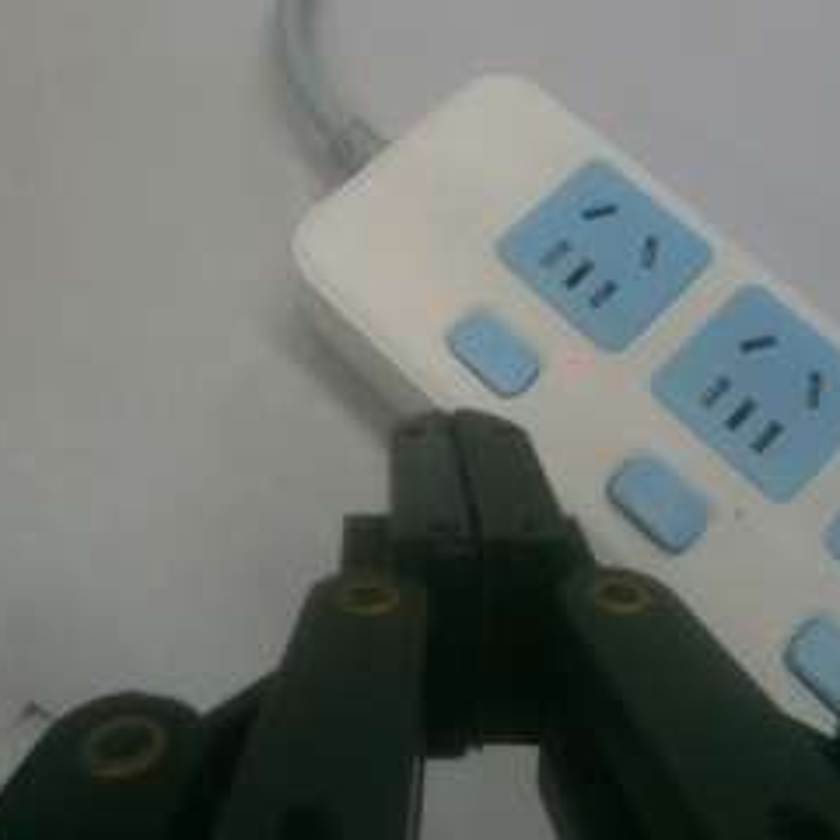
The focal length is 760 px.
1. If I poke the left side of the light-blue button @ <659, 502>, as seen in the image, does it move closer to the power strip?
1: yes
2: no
2
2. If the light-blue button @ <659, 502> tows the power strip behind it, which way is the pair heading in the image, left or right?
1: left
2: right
2
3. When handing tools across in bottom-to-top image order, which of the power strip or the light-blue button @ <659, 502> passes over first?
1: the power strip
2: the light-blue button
2
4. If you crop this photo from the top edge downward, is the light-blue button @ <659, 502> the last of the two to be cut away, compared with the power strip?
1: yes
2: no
1
